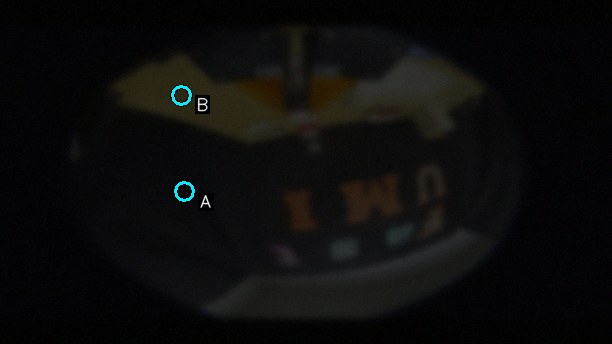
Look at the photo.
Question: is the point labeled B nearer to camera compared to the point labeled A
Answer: yes

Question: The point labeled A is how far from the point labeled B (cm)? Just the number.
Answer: 66.1

